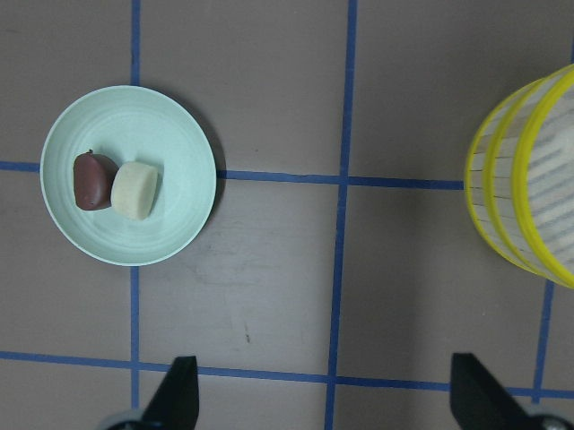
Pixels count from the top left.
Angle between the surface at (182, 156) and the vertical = 88 deg
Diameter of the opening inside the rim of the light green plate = 19.1 centimetres
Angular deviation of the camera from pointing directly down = 7 deg
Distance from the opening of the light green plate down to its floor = 2.3 centimetres
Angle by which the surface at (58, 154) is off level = 49 deg
